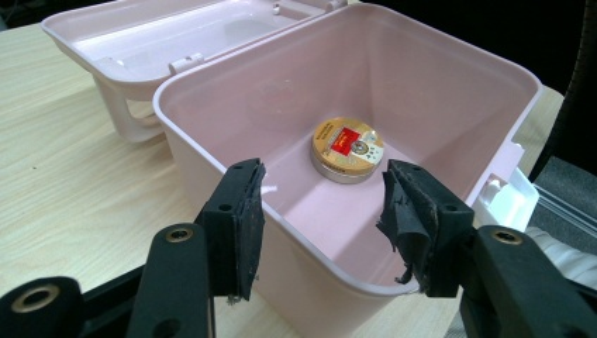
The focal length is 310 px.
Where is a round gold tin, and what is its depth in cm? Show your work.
Location: (347, 144)
Opposite edges: (311, 149), (382, 149)
Apparent size = 382 − 311 = 71 px
Actual size ≈ 6.8 cm
Depth = focal length × actual size / apparent size = 310 × 6.8 / 71 = 29.7 cm
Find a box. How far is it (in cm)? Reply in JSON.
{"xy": [355, 62], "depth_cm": 29.4}
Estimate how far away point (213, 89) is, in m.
0.197
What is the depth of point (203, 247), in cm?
6.6
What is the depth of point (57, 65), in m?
0.365
